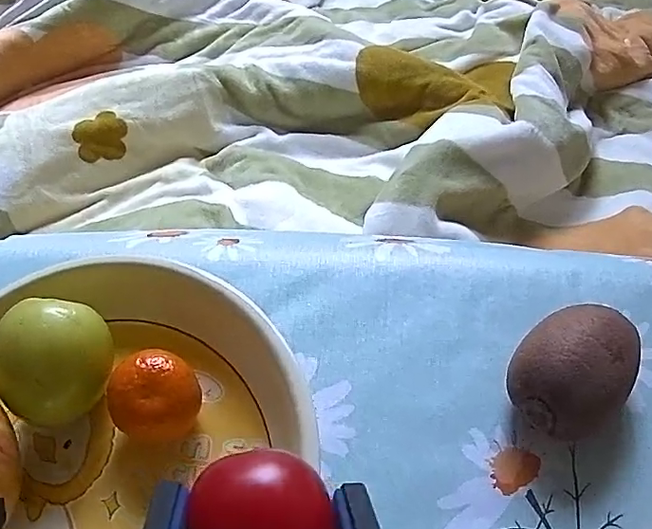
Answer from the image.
Which is closer: point (x=248, y=36), point (x=119, y=241)?
point (x=119, y=241)
How far off is point (x=507, y=511) from whoever took this picture?
~20.7 centimetres
Which is nearer to us in this shot, point (x=334, y=429) or point (x=459, y=9)?
point (x=334, y=429)
How far is point (x=232, y=41) from where the picture was taken?
~75.0 centimetres
